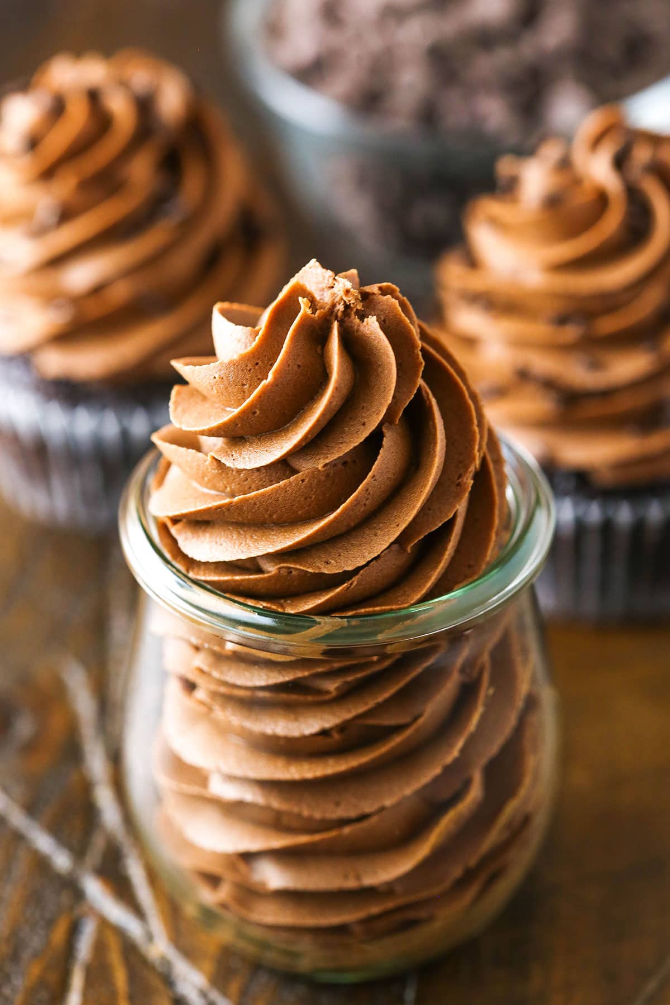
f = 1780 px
The glass jar rim at (344, 627) lies at roughly 0.276 m from the camera.
Ranking the clear glass jar and pixel (508, 301) by depth, the farther comes out as pixel (508, 301).
In this image, the depth of the piped chocolate frosting swirl at (329, 454) is roughly 0.284 m.
The direct distance between the glass jar rim at (344, 627) and the piped chocolate frosting swirl at (329, 454) works out to 0.028 m.
Measured point to point, the clear glass jar at (341, 755) and pixel (430, 697) are 0.017 m apart.
